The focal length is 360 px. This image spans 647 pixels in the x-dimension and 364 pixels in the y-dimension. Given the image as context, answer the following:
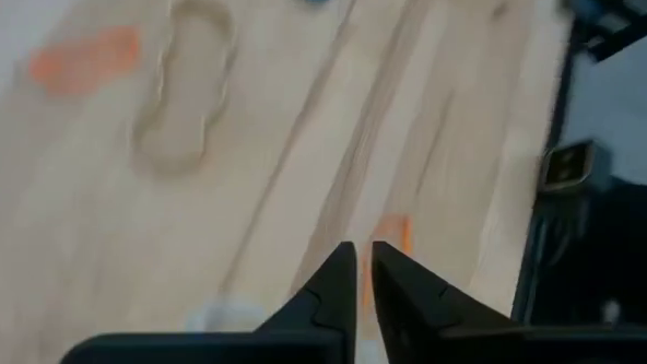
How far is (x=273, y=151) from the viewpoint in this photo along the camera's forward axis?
278 mm

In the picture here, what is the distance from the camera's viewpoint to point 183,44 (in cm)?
28.1

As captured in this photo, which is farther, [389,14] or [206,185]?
[389,14]

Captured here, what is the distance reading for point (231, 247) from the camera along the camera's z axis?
9.93 inches

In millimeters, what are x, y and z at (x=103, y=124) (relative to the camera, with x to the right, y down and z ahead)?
(-156, -41, 252)

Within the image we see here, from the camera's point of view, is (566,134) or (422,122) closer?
(422,122)

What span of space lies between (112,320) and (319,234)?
14.8 cm

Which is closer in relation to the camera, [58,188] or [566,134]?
[58,188]

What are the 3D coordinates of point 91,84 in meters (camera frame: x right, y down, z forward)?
(-0.167, -0.070, 0.257)

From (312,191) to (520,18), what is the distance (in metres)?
0.306

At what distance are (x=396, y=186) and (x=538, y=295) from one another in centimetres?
15.8

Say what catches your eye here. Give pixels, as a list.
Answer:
- orange band (393, 236)

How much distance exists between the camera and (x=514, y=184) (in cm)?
32.4

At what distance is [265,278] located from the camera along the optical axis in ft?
0.829

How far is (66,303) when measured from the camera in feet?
0.724

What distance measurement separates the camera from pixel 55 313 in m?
0.218

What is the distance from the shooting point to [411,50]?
1.094 feet

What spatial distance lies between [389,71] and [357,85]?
3.6 centimetres
